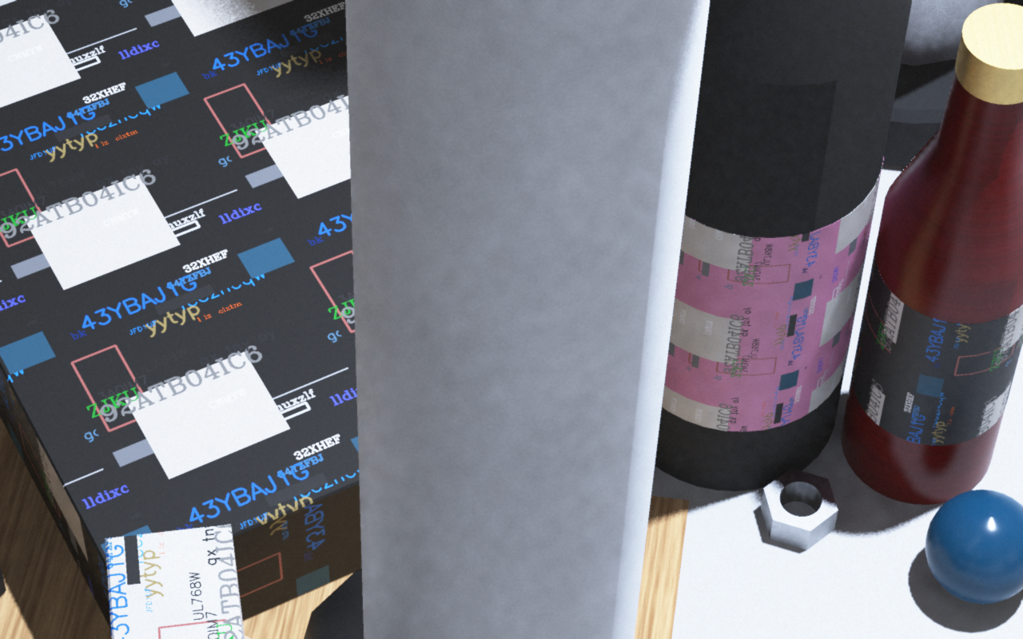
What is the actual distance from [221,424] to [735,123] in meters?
0.235

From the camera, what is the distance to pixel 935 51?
1.158 meters

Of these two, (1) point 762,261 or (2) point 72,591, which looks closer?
(1) point 762,261

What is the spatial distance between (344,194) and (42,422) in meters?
0.155

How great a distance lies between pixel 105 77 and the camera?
1119mm

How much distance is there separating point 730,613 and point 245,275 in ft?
0.742

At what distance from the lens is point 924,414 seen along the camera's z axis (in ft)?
3.350

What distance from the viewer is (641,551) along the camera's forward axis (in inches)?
29.23

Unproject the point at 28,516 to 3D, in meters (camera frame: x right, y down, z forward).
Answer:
(-0.186, 0.076, 1.056)

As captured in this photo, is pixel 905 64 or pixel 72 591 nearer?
pixel 72 591

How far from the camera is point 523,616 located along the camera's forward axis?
0.719 meters

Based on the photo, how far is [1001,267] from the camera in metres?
0.956

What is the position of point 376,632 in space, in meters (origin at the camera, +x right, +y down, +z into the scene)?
(-0.038, 0.087, 0.765)

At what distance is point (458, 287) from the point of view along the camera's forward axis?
613mm

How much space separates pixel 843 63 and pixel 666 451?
227 millimetres

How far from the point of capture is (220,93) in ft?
3.656

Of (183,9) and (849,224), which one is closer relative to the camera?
(849,224)
